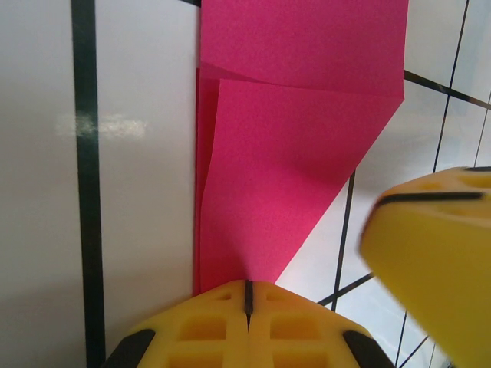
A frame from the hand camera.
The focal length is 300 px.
Prompt: does the gripper need to shift left to line up with the paper at (301, 80)
Response: Nope

Prompt: With 0.6 inches more along my pointing direction, would I still be short of the paper at (301, 80)?
Response: Yep

